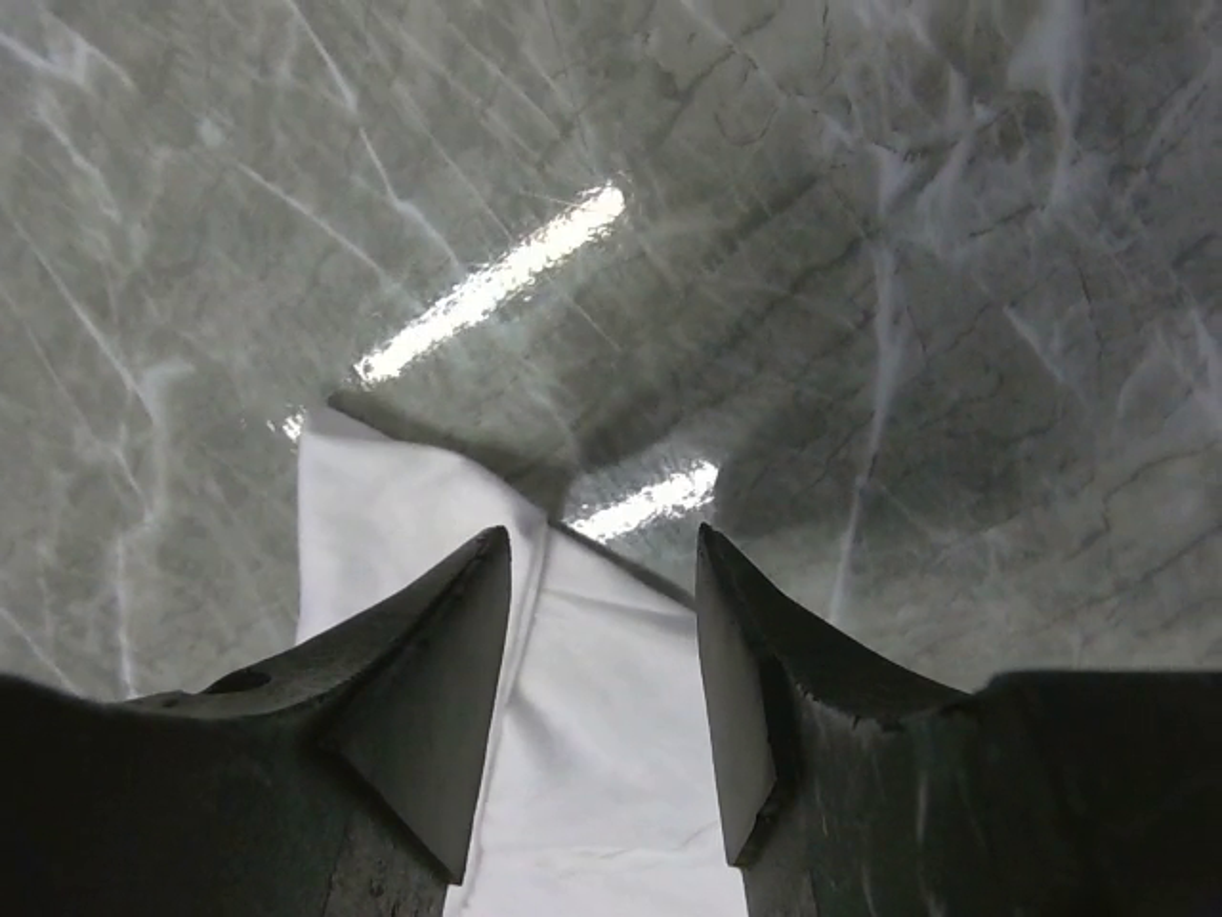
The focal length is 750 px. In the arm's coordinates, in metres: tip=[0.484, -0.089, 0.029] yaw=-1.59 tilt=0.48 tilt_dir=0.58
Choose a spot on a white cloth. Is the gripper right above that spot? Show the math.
White cloth: at (596, 822)
Where the gripper would land: (619, 514)
Gap right in the picture ≈ -0.008 m
Gap up in the picture ≈ -0.106 m
Picture right, in the arm's axes = (cos(yaw), sin(yaw)) = (cos(-1.59), sin(-1.59)) = (-0.019, -1.000)
Picture up, in the arm's axes = (-sin(yaw), cos(yaw)) = (1.000, -0.019)
Move = gap right * picture right + gap up * picture up = -0.008 * (-0.019, -1.000) + (-0.106) * (1.000, -0.019) = (-0.106, 0.010) m
New position = tip + move = (0.484, -0.089) + (-0.106, 0.010) = (0.378, -0.079) m
Distance to move = sqrt((-0.106)^2 + 0.010^2) = 0.106 m
Lined up (within 0.02 m)? 0.106 >= 0.02, so no
